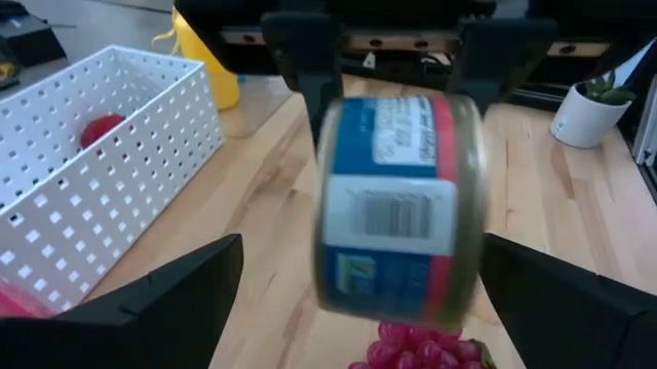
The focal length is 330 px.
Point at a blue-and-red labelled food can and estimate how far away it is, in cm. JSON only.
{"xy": [397, 236], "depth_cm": 8.7}
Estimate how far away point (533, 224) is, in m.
0.394
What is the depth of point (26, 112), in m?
0.351
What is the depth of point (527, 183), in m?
0.445
